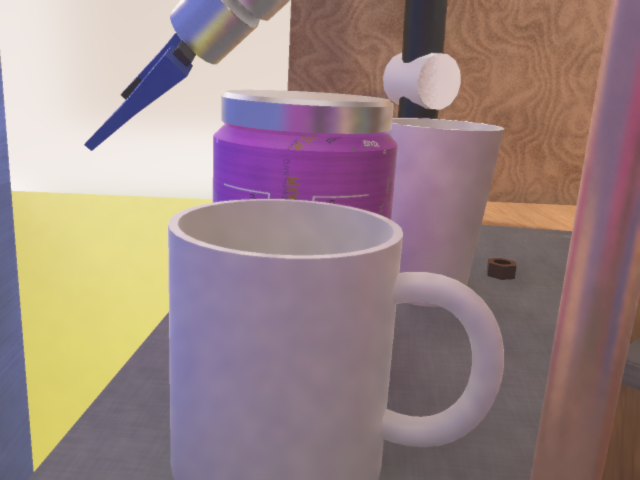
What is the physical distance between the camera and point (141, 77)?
1.750 feet

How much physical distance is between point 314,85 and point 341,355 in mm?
547

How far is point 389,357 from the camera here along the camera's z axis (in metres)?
0.210

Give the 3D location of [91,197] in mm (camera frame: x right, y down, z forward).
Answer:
(-1676, -312, 4597)

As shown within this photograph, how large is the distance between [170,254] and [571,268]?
0.407 feet

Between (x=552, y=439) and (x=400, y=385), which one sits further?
(x=400, y=385)

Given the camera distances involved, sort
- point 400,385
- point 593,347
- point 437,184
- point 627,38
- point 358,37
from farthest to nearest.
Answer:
point 358,37 > point 437,184 > point 400,385 > point 593,347 > point 627,38

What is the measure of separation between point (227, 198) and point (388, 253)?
10.7 centimetres

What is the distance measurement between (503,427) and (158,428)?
141 millimetres

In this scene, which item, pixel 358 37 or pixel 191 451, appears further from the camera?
pixel 358 37

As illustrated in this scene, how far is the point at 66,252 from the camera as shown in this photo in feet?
10.885

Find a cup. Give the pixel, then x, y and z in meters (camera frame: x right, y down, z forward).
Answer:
[442,192], at (0.071, -0.027, 0.363)

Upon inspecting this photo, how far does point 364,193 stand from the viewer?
26.9cm

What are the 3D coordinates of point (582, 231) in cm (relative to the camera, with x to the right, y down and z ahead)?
(7.8, -0.3, 18.6)

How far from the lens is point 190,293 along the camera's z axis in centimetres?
18.8

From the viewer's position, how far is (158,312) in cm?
261.2

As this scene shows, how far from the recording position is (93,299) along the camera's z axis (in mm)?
2710

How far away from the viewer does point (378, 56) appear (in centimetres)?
68.9
